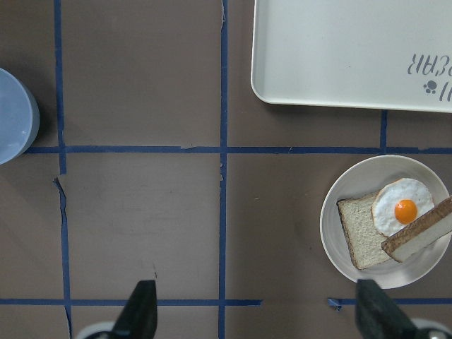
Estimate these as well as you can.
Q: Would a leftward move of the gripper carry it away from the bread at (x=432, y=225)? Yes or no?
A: Yes
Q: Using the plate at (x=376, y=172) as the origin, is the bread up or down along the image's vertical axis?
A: down
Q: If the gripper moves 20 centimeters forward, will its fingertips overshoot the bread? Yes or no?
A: No
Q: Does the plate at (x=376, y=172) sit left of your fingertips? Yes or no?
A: No
